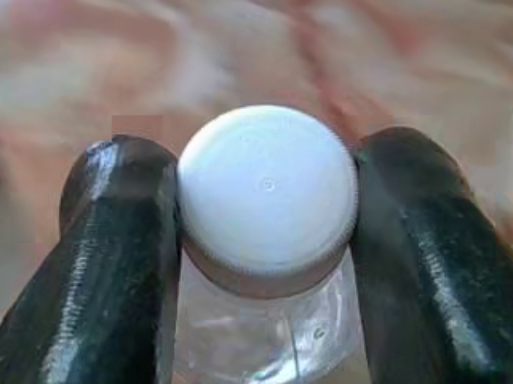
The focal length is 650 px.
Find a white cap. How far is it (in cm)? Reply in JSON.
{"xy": [266, 173], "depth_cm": 9.5}
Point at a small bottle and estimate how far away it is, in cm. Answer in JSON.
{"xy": [298, 204], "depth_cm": 9.2}
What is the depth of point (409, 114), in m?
0.255
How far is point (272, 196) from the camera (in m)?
0.093
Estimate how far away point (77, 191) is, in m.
0.085
